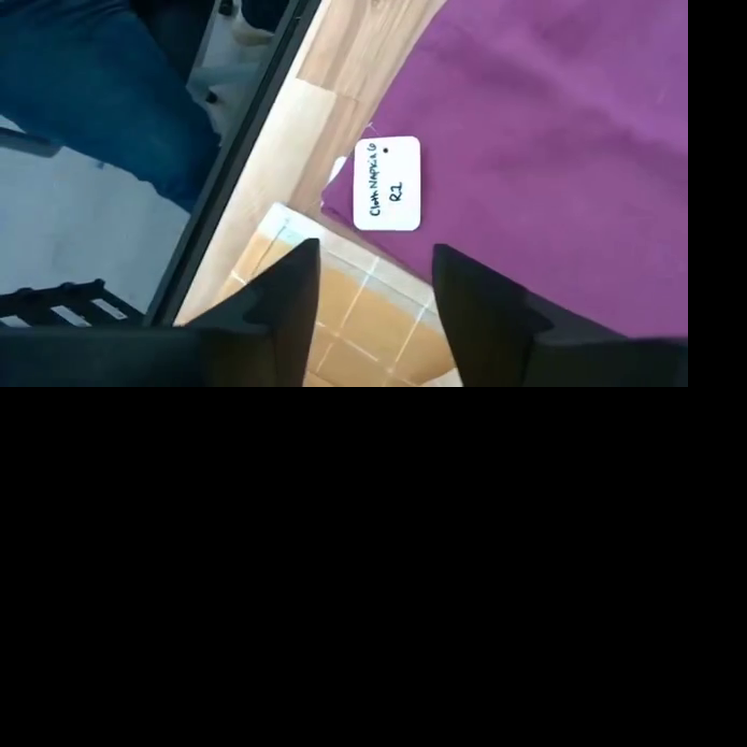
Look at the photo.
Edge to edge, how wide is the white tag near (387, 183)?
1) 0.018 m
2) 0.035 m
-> 2
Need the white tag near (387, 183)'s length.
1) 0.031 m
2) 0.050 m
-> 2
